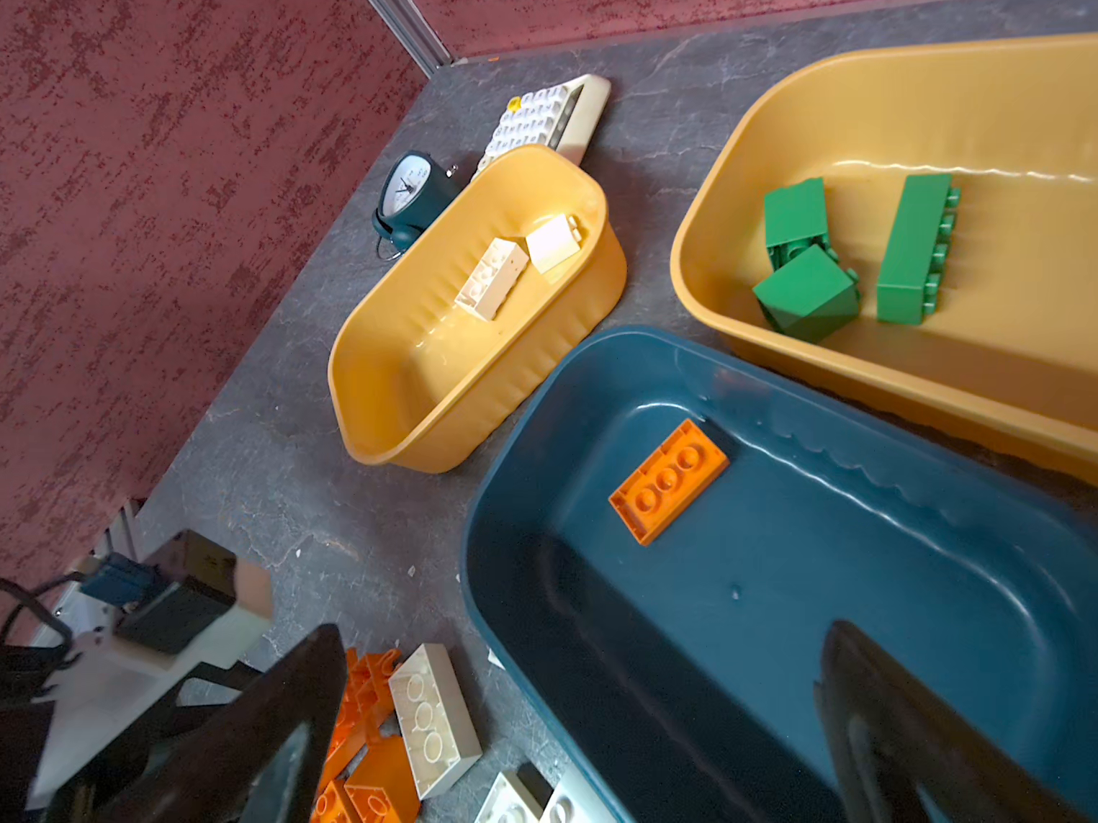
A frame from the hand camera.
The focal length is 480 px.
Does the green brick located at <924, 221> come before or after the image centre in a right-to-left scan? before
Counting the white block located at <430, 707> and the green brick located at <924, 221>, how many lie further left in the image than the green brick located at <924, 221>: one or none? one
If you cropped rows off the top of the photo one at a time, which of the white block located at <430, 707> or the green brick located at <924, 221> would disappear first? the green brick
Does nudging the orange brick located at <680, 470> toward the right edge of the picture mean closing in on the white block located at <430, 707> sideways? no
